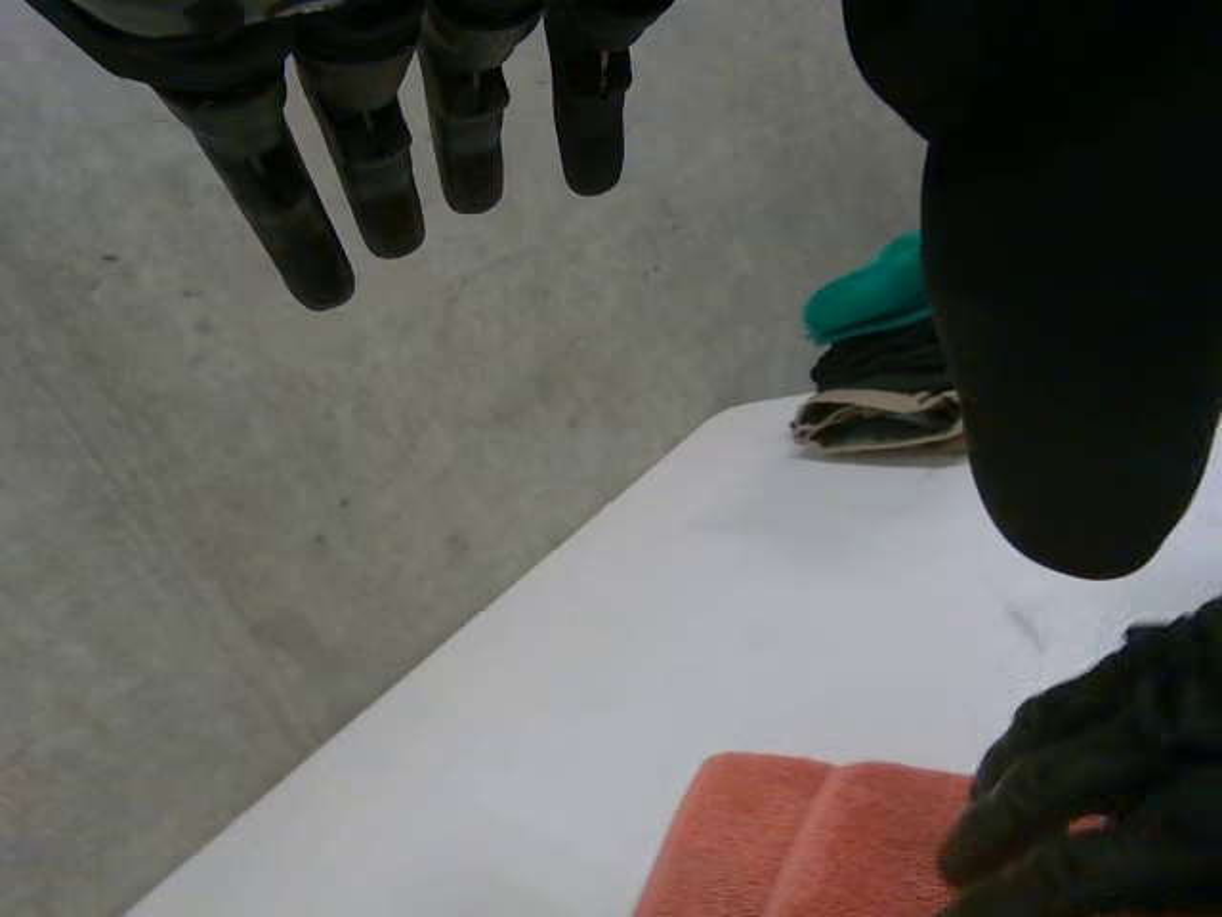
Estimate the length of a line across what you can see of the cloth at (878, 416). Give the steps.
Real size ≈ 5.1 cm
Endpoints: (878, 390), (878, 449)
Size in the image = 449 − 390 = 59 px
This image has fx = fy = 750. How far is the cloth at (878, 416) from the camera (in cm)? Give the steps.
Depth = focal length × real size ÷ size in the image = 750 × 5.1 ÷ 59 = 64.8 cm
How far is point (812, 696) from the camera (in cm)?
42.8
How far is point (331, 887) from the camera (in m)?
0.462
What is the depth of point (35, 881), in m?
0.516
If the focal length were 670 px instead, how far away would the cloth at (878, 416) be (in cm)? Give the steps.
Depth = focal length × real size ÷ size in the image = 670 × 5.1 ÷ 59 = 57.9 cm
